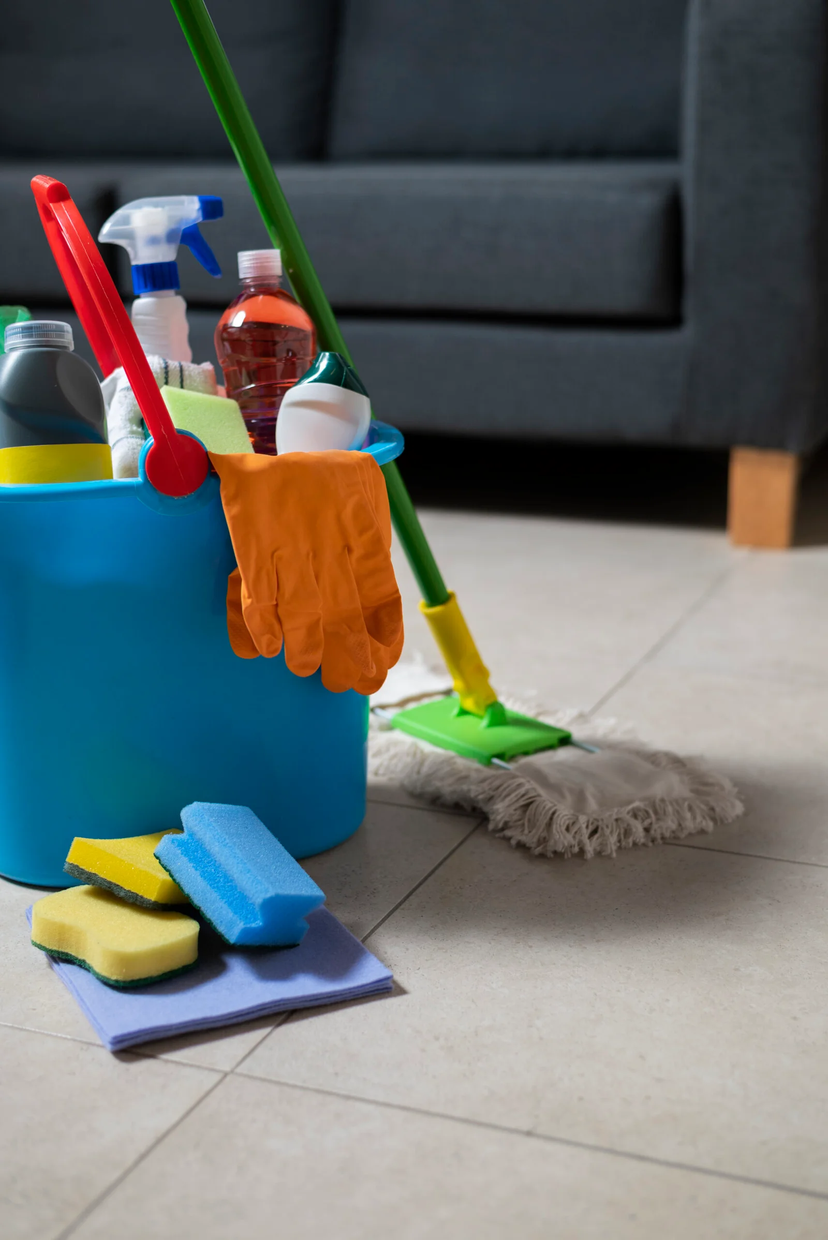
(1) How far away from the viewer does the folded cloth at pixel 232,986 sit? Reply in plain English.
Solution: Looking through the camera, the folded cloth at pixel 232,986 is about 1.18 m away.
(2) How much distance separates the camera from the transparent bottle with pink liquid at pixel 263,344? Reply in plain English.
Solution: From the lens, the transparent bottle with pink liquid at pixel 263,344 is about 1.38 m away.
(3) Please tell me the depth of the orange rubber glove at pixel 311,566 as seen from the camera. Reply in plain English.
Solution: The camera is separated from the orange rubber glove at pixel 311,566 by 1.24 m.
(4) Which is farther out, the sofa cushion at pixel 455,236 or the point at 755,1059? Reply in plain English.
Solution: Measured from the camera, the farther of the sofa cushion at pixel 455,236 and the point at 755,1059 is the sofa cushion at pixel 455,236.
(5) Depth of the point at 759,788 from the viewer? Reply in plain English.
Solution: Looking through the camera, the point at 759,788 is about 1.46 m away.
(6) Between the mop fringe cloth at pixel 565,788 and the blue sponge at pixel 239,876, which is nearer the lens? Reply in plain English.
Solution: Of the blue sponge at pixel 239,876 and the mop fringe cloth at pixel 565,788, the one in front from the camera's view is the blue sponge.
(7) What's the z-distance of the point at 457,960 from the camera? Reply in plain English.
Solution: The camera is separated from the point at 457,960 by 1.23 m.
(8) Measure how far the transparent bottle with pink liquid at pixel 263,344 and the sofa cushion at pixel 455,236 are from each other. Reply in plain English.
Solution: The direct distance between the transparent bottle with pink liquid at pixel 263,344 and the sofa cushion at pixel 455,236 works out to 0.81 m.
